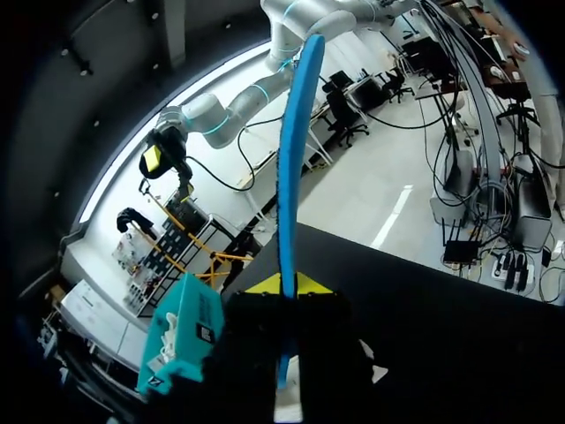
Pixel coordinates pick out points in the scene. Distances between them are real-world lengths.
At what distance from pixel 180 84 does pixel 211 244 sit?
2750 mm

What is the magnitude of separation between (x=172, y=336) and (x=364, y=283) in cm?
57.8

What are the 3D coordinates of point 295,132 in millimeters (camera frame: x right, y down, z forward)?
(3, -31, 75)

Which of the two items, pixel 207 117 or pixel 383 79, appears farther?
pixel 383 79

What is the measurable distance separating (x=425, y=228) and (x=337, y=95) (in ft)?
8.202

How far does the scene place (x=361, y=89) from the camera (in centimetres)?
344.6

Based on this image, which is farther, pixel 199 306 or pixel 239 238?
pixel 239 238

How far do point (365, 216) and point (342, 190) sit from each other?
2.170ft

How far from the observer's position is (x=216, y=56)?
2.246 m

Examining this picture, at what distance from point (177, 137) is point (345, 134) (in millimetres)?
3324

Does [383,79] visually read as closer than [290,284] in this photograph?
No

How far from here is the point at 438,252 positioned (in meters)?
0.812

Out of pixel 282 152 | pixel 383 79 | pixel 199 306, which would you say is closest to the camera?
pixel 282 152

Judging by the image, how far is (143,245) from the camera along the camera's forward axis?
7.624 feet

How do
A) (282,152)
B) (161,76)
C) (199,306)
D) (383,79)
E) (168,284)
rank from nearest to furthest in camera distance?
(282,152) < (199,306) < (161,76) < (168,284) < (383,79)

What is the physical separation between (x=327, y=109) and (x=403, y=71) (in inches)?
129.04

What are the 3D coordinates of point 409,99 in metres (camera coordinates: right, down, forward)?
(2.358, -2.090, 2.627)

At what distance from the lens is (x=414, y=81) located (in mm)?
3078

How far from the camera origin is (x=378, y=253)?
32.2cm

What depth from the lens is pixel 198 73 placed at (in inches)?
86.21

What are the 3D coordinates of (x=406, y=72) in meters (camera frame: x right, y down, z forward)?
(3.519, -3.981, 3.621)

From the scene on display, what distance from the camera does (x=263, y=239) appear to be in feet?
8.730

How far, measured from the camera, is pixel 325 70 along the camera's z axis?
340.2 cm
